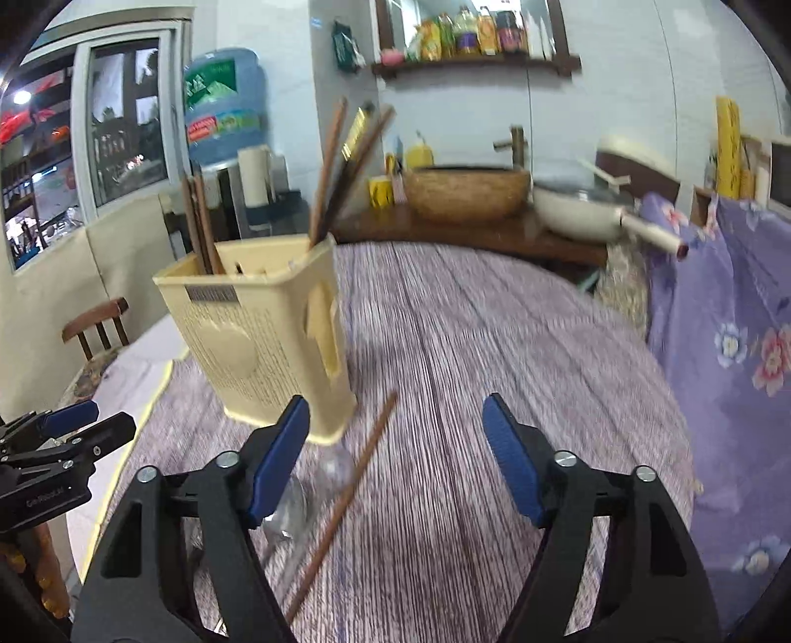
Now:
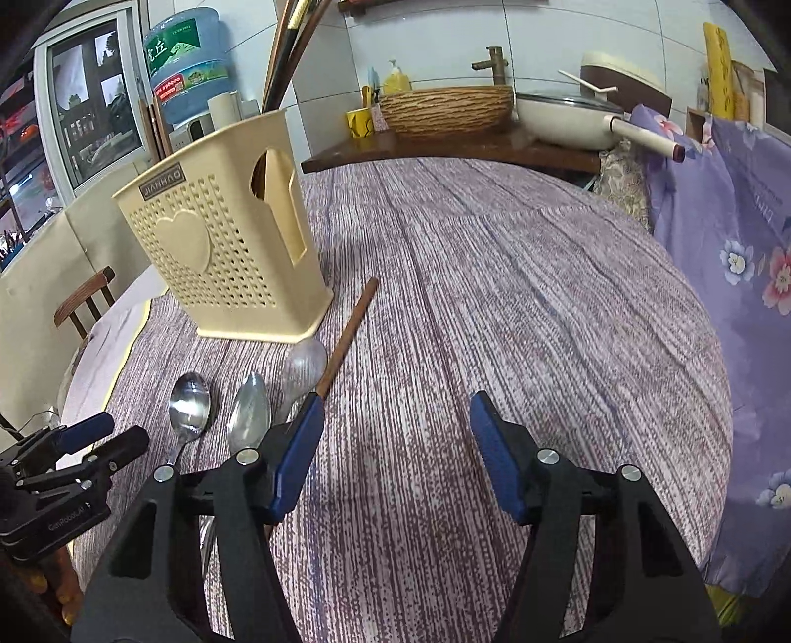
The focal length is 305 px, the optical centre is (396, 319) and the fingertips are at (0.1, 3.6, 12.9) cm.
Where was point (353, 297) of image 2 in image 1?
[375, 407]
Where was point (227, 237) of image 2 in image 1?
[274, 358]
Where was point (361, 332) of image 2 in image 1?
[382, 443]
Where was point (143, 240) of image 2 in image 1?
[184, 332]
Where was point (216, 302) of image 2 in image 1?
[252, 400]
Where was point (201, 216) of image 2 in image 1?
[251, 337]
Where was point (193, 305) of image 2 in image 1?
[226, 391]
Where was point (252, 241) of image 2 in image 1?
[298, 367]
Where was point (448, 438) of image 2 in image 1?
[450, 540]
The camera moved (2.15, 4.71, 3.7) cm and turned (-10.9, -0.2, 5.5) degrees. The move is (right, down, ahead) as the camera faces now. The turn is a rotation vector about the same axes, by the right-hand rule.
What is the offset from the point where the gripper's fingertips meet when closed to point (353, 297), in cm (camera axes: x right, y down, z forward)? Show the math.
Match in image 1: (375, 407)
Lens distortion: too large to triangulate
Estimated depth ≈ 24.0 cm
Right of the camera = (x - centre x) × depth / focal length = (353 - 396) × 24.0 / 305 = -3.4 cm
Down from the camera = (y - centre y) × depth / focal length = (297 - 319) × 24.0 / 305 = -1.7 cm
Offset = (right, down, depth) - fingertips = (-3.4, -1.7, 24.0) - (0.1, 3.6, 12.9) = (-3.5, -5.3, 11.1) cm
Between the fingers? no
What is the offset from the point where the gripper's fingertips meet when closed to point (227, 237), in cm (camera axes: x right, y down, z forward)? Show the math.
Match in image 1: (274, 358)
Lens distortion: too large to triangulate
Estimated depth ≈ 15.7 cm
Right of the camera ≈ -10.1 cm
Down from the camera ≈ -4.9 cm
Offset = (right, down, depth) - fingertips = (-10.1, -4.9, 15.7) - (0.1, 3.6, 12.9) = (-10.2, -8.5, 2.8) cm
Between the fingers? no
